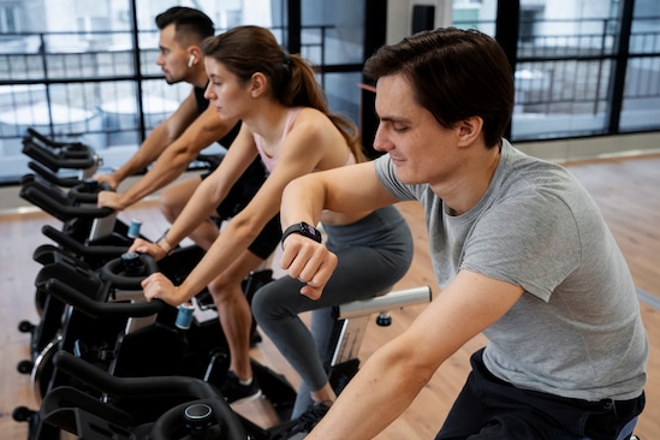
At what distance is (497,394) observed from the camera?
1.54 metres

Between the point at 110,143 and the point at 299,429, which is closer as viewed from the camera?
the point at 299,429

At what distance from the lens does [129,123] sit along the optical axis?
18.8 ft

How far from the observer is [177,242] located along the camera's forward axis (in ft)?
8.04

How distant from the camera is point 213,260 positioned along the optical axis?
2.06m

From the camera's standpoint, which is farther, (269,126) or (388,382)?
(269,126)

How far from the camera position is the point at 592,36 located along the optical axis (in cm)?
687

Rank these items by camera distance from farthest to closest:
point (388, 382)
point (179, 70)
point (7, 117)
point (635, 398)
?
point (7, 117)
point (179, 70)
point (635, 398)
point (388, 382)

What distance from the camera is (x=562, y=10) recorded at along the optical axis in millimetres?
6710

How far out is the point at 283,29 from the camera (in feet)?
19.3

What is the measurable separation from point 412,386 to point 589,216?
16.9 inches

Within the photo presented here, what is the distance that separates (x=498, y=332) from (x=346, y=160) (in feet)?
3.40

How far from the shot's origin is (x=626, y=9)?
6819 mm

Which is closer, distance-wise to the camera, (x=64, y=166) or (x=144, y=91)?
(x=64, y=166)

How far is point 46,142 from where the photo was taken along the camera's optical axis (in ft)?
11.8

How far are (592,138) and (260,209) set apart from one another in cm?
558

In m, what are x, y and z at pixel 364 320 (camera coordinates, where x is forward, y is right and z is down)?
(2.43, 0.11, 0.32)

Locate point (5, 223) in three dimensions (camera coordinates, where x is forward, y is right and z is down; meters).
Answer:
(5.21, -2.25, 0.02)

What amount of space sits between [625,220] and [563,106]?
7.26ft

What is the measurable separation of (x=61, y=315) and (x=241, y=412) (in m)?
0.77

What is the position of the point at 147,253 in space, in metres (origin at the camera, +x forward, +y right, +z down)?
(2.26, -0.55, 0.10)

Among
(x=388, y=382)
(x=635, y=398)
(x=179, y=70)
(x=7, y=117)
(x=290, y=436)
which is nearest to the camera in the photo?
(x=388, y=382)

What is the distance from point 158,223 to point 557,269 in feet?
13.7
